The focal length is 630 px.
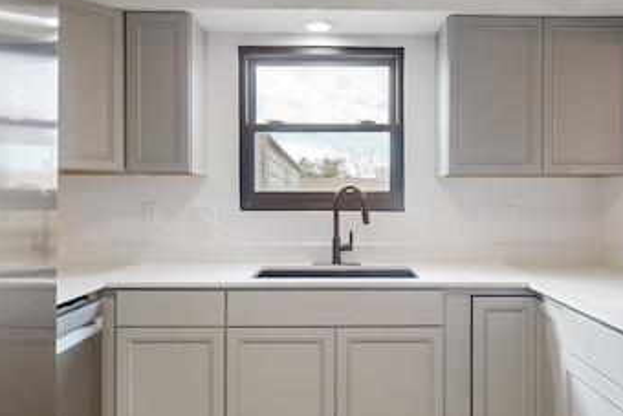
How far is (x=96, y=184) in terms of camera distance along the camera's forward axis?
3139 mm

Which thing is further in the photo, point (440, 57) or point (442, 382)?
point (440, 57)

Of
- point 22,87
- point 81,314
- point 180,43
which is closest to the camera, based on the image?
point 22,87

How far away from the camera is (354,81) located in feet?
10.5

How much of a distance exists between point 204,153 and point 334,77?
758 millimetres

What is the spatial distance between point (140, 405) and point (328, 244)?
1.15 m

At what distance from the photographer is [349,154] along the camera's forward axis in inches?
126

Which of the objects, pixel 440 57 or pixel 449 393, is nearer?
pixel 449 393

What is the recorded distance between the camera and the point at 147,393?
8.23 ft

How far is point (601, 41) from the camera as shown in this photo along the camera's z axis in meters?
2.76

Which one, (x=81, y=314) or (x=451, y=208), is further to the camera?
(x=451, y=208)

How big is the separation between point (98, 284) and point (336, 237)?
1.10 meters

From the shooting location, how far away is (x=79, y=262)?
3117 millimetres

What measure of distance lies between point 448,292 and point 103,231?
170cm

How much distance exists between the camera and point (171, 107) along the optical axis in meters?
2.81

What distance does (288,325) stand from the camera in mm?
2499

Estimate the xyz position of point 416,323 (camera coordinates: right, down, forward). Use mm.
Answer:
(422, 459, 2492)

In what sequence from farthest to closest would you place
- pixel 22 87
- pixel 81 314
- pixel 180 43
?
pixel 180 43 > pixel 81 314 > pixel 22 87

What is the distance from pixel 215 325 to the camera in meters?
2.50

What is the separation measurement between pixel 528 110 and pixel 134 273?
1873 mm

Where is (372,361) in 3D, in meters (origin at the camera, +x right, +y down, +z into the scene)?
(0.25, 0.61, 2.50)

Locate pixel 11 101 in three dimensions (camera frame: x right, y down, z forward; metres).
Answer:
(-0.63, -0.22, 1.36)

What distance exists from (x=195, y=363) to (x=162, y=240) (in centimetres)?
83
